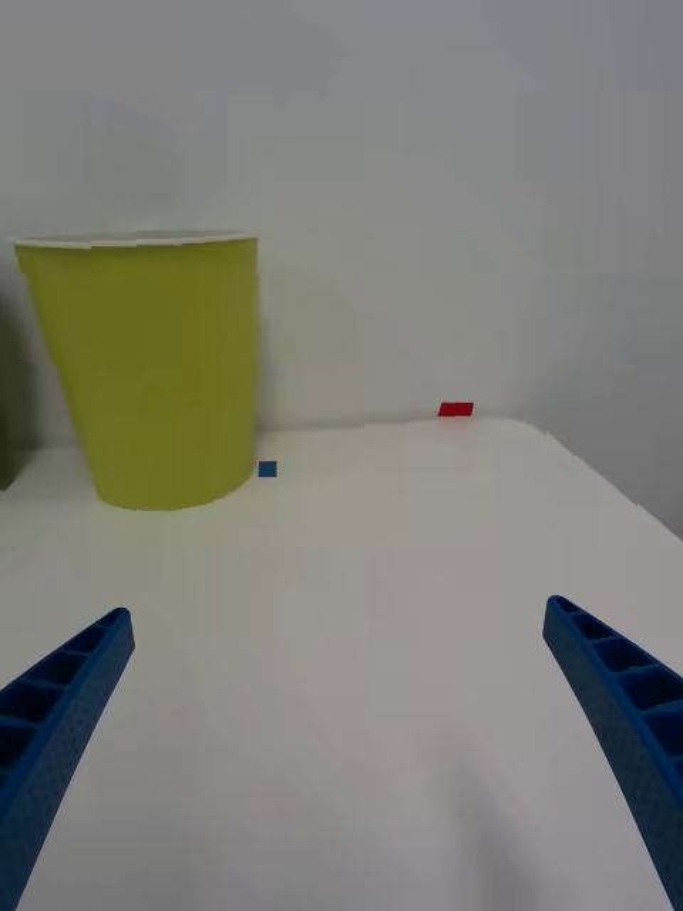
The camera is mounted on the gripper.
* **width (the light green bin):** 17.3 cm.
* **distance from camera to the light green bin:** 44.2 cm.
